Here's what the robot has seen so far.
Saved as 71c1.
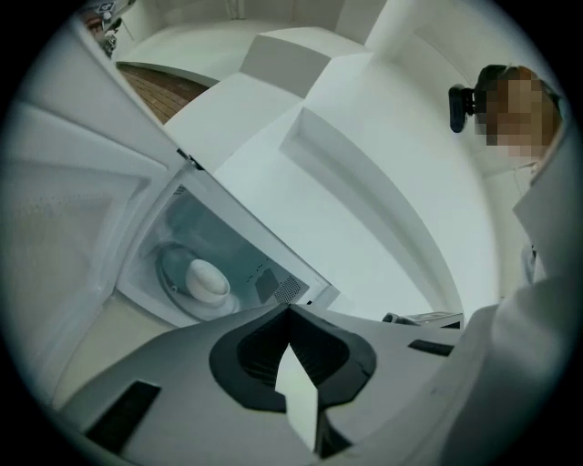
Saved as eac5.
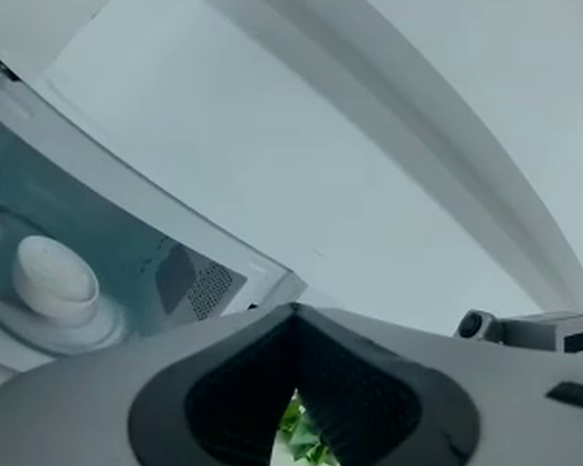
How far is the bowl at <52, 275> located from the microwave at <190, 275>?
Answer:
6.7in
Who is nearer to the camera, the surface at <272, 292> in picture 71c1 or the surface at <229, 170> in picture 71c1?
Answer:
the surface at <272, 292> in picture 71c1
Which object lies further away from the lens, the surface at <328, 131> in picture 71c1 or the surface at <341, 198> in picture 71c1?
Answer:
the surface at <341, 198> in picture 71c1
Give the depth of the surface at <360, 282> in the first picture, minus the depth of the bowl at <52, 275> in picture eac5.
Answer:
11.4in
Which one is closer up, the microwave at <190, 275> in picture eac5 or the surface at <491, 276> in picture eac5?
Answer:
the microwave at <190, 275> in picture eac5
